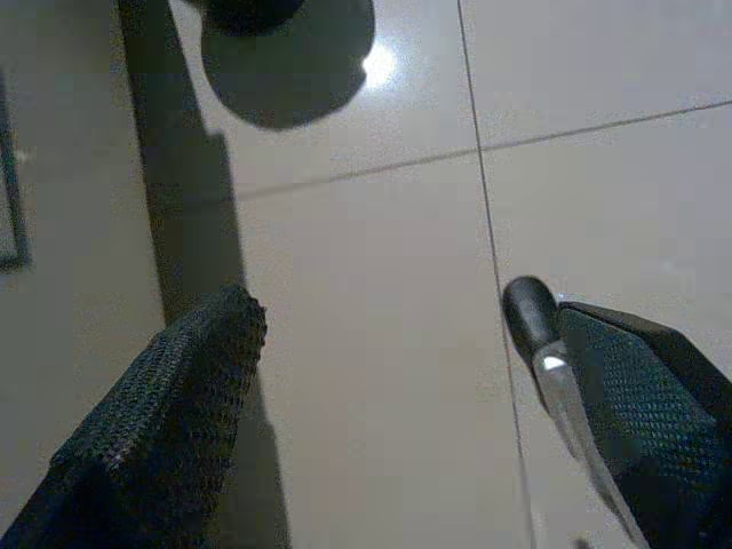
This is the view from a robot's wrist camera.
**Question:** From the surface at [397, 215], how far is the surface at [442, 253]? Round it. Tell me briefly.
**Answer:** Approximately 0.09 m.

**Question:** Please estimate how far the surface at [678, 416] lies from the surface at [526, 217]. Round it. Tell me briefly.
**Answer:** Somewhere around 0.62 m.

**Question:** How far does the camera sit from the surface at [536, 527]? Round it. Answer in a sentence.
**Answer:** I'd estimate 0.68 m.

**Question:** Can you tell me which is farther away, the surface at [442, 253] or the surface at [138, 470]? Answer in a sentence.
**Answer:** I think the surface at [442, 253].

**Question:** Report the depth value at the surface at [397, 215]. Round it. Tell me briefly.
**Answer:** Estimated at 0.70 m.

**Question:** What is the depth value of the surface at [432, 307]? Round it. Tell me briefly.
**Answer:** Maybe 0.70 m.

